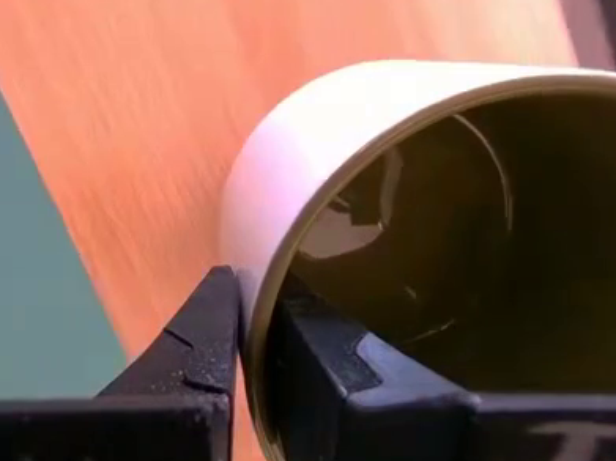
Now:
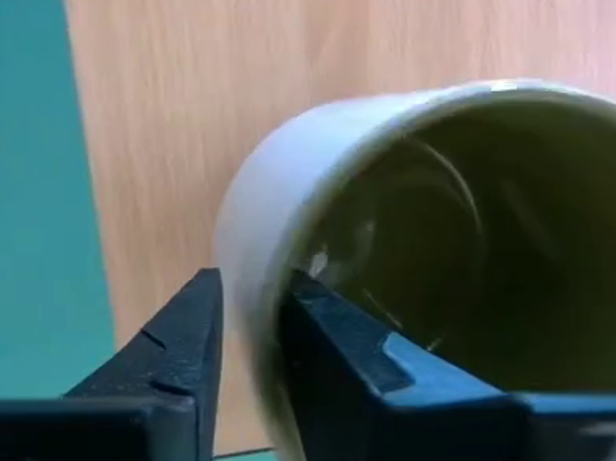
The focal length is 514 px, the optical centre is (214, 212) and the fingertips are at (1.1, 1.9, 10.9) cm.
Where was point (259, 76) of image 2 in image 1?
[207, 92]
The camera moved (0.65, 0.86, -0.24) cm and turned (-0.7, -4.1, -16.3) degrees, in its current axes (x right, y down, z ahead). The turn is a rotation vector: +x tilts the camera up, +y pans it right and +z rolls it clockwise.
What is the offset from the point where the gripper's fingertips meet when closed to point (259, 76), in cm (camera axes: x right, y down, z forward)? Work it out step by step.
In image 1: (207, 92)
Lens distortion: small
Without the rotation = (207, 92) rotated by (0.7, 4.1, 16.3) degrees = (278, 93)
Shift in x = 278 − 259 = 19 px
Pixels from centre = 278 − 214 = 64 px
Depth = (focal length × move right − pixels from centre × move ahead) ÷ shift = (514 × 0.65 − 64 × (-0.24)) ÷ 19 = (334.1 − (-15.36)) ÷ 19 = 349.46 ÷ 19 = 18.4 cm
Right of the camera = (x − centre x) × depth ÷ focal length = (259 − 214) × 18.4 ÷ 514 = 1.6 cm
Down from the camera = (y − centre y) × depth ÷ focal length = (76 − 212) × 18.4 ÷ 514 = -4.9 cm
Offset = (right, down, depth) − fingertips = (1.6, -4.9, 18.4) − (1.1, 1.9, 10.9) = (0.5, -6.8, 7.5) cm
Between the fingers? no
